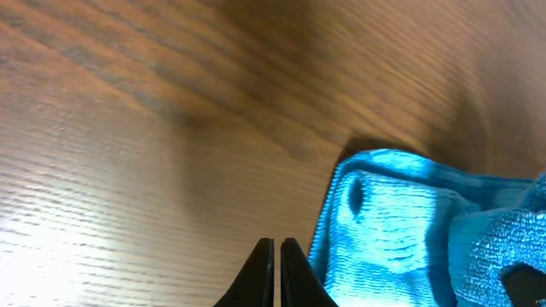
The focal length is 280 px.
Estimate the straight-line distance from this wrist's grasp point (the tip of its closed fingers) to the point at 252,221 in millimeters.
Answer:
83

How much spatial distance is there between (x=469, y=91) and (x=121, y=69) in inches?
10.87

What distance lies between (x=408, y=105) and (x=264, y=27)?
5.10 inches

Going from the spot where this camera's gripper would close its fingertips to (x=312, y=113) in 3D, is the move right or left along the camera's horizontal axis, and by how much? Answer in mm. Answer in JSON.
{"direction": "right", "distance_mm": 26}

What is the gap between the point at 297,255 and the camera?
7.9cm

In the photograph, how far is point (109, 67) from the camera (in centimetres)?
14.0

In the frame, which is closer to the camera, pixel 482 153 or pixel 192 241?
pixel 192 241

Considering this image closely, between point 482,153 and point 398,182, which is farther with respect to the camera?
point 482,153

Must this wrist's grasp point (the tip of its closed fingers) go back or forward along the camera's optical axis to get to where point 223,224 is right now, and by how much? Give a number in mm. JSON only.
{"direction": "forward", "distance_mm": 74}

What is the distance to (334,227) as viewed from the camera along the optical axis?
0.621ft

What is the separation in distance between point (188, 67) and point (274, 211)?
0.335 feet

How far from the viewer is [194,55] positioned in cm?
15.5

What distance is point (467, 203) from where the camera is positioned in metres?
0.21

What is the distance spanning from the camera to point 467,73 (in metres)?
0.24

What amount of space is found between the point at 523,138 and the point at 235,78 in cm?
30.7

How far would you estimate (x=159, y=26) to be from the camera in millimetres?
147

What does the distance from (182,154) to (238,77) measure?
2.21 inches

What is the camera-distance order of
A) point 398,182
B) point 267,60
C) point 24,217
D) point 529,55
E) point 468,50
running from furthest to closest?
point 529,55 > point 468,50 > point 398,182 > point 267,60 > point 24,217

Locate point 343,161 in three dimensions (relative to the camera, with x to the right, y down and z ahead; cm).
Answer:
(4.9, 0.5, 19.9)

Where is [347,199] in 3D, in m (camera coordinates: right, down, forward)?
(0.050, 0.031, 0.191)

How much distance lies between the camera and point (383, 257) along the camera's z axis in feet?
0.65

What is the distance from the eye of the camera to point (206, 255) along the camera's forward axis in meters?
0.17

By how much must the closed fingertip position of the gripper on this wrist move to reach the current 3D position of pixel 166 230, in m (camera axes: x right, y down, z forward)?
(-0.061, 0.010, 0.061)

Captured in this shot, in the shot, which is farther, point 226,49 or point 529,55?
point 529,55

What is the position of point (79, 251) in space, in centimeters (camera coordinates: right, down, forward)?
(-10.1, 5.0, 14.1)

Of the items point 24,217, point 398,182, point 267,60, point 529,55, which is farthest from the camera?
point 529,55

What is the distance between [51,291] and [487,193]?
304 mm
